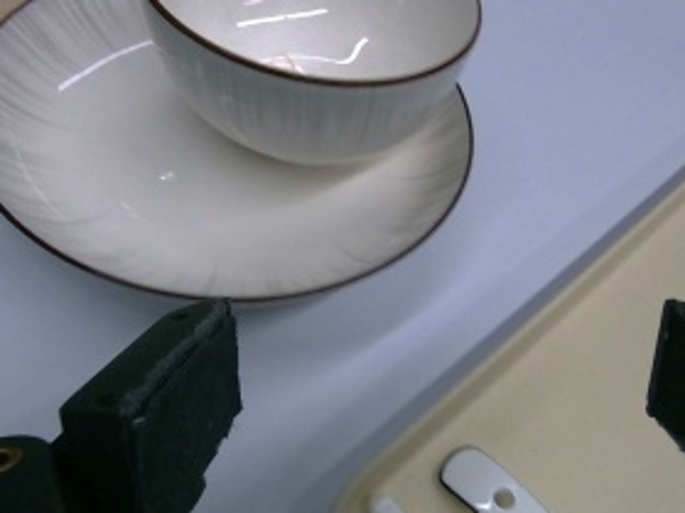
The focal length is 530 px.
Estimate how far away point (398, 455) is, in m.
0.169
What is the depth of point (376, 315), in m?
0.206
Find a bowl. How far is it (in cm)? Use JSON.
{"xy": [315, 79], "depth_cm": 14.3}
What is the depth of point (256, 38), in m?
0.243
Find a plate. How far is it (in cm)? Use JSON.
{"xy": [168, 209], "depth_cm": 19.8}
